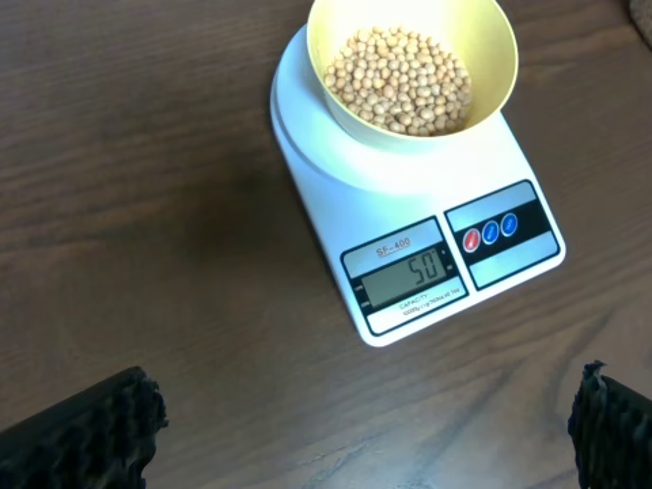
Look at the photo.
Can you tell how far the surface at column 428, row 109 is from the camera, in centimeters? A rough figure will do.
~26 centimeters

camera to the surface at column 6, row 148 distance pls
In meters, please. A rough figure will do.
~0.30 meters

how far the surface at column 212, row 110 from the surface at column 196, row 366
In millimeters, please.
~171 millimeters

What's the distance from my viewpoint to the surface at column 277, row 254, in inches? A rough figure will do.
~11 inches

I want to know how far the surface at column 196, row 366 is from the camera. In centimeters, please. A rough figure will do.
~27 centimeters

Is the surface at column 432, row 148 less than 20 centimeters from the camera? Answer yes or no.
no

